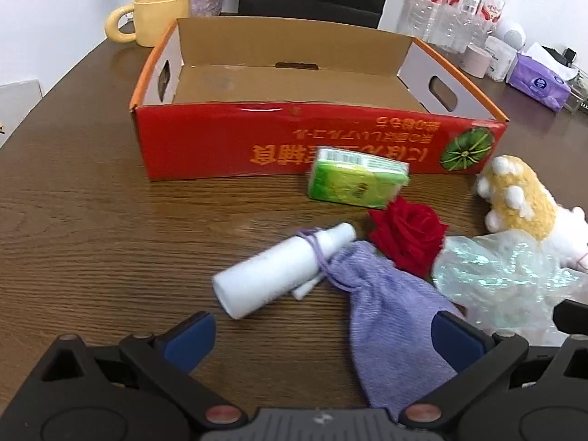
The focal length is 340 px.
Input: If the purple pouch were nudged toward the picture's centre line, which way would it travel, left or right?
Output: Left
Input: A point one quarter of the way from the red rose near (x=407, y=234) toward the white bottle near (x=277, y=273) lies on which side of the red rose near (x=407, y=234), left or right?
Output: Left
Input: The purple pouch would end up on which side, left or right, if the picture were turned through 360°?
Output: Right
Input: To push the red rose near (x=407, y=234) off the farther of the photo's left and right edges, which side of it do I poke, left or right?
Output: Right
